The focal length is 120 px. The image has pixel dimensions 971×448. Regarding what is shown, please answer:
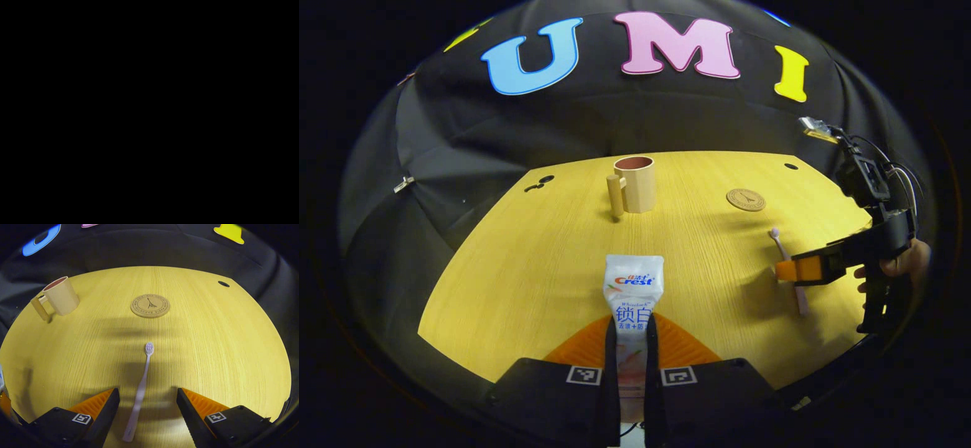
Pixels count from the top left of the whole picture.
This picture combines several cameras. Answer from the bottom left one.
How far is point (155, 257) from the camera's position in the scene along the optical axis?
399 millimetres

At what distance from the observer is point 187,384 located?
0.16 metres

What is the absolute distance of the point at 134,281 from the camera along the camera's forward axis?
1.118 feet

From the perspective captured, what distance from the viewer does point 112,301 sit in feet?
0.91

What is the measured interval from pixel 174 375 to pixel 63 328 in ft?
0.90

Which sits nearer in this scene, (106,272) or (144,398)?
(144,398)

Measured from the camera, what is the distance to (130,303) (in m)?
0.27

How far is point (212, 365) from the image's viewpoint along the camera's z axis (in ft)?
0.57

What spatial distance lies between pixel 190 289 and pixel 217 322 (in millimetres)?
155

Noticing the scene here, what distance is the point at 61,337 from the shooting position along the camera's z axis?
0.688 feet

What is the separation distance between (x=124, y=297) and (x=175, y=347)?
19.6 cm

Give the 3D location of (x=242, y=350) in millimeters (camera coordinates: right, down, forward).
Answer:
(204, 33, 190)

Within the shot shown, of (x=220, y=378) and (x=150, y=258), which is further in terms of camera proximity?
(x=150, y=258)

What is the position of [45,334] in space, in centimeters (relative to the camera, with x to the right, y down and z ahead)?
(-27.6, -0.9, 21.4)

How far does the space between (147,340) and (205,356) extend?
0.11 meters

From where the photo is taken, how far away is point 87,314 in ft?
0.81

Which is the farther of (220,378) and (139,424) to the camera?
(220,378)

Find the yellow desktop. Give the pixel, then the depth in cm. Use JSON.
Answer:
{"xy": [217, 352], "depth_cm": 19.0}
